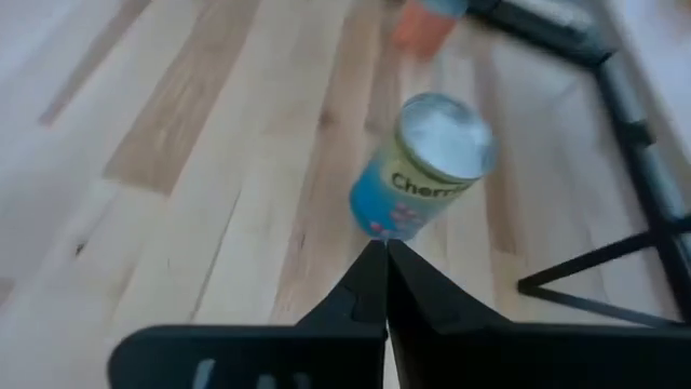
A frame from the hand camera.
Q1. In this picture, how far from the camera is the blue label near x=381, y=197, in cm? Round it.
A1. roughly 24cm

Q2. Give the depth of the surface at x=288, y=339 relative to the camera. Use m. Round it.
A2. roughly 0.03m

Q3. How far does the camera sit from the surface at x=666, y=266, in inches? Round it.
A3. roughly 15in

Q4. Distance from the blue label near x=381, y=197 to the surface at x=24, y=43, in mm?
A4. roughly 293mm

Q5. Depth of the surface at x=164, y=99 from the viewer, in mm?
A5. roughly 280mm

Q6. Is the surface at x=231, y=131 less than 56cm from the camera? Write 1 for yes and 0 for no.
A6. 1

